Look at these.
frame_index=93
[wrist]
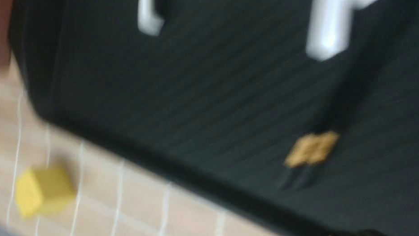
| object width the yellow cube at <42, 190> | 5.2 cm. |
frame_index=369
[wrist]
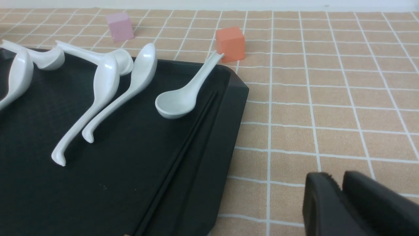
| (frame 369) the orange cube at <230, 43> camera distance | 41.7 cm. |
